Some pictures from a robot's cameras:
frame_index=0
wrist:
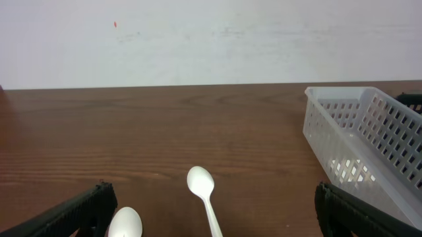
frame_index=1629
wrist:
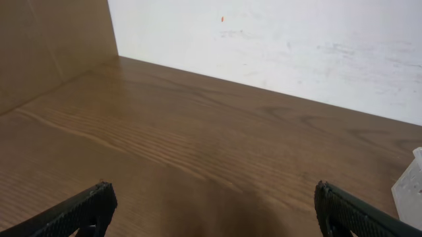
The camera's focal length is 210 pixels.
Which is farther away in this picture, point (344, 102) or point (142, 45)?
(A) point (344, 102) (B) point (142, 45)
(B) point (142, 45)

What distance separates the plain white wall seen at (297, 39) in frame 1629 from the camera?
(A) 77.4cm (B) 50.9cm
(B) 50.9cm

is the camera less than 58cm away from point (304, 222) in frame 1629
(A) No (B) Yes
(B) Yes

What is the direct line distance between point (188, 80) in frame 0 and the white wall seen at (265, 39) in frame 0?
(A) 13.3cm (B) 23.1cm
(B) 23.1cm

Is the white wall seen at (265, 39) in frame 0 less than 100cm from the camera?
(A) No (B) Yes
(B) Yes

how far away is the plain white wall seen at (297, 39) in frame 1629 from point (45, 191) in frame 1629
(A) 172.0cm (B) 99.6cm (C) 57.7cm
(C) 57.7cm

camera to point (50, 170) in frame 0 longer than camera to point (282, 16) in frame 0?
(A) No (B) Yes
(A) No

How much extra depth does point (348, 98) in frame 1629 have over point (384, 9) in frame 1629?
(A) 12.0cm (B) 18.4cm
(A) 12.0cm

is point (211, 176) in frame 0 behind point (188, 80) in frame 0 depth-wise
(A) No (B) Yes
(A) No

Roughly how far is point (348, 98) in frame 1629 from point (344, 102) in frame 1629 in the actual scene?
1.4cm

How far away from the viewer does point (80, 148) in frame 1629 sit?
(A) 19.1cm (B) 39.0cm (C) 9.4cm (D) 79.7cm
(B) 39.0cm

